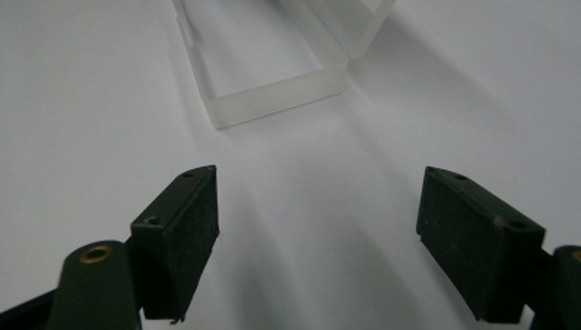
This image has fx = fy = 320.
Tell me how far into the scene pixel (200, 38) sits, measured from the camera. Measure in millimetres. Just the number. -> 192
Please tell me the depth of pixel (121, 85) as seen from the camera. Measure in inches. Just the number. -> 7
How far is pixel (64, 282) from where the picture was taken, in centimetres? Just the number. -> 5
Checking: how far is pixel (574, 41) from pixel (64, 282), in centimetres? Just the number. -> 25
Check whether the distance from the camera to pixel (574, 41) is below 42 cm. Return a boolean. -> true
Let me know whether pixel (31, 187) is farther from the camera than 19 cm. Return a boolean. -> false
